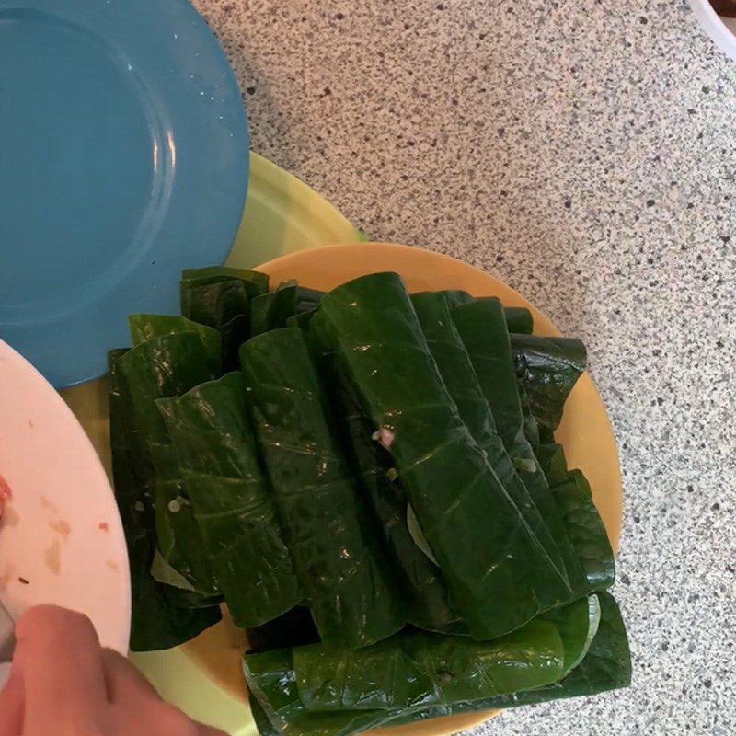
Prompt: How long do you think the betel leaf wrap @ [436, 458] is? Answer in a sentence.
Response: Physically, the betel leaf wrap @ [436, 458] is about 12.8 centimetres in length.

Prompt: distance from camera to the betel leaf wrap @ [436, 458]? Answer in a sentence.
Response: In camera coordinates, the betel leaf wrap @ [436, 458] has a depth of 39.4 centimetres.

